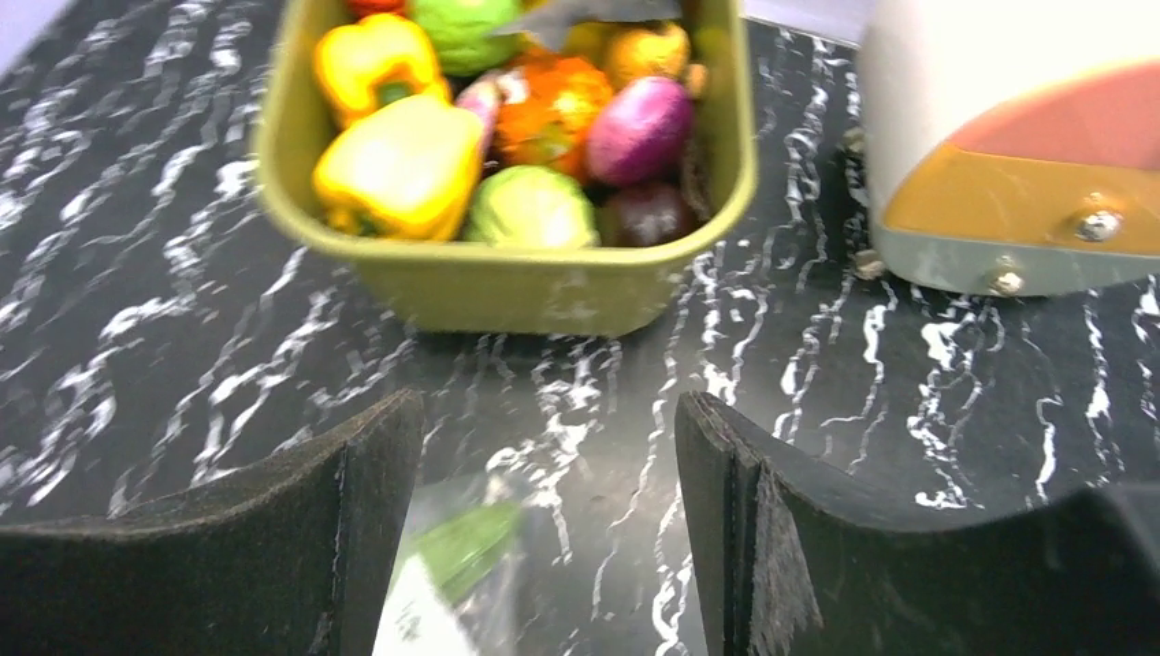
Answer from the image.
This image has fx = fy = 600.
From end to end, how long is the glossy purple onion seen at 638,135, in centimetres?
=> I'd say 7.5 cm.
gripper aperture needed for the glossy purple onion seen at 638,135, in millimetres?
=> 54 mm or so.
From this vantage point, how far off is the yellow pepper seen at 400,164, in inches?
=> It's 12.3 in away.
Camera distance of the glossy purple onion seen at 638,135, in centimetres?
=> I'd say 35.5 cm.
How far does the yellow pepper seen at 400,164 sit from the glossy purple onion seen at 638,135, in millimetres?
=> 140 mm or so.
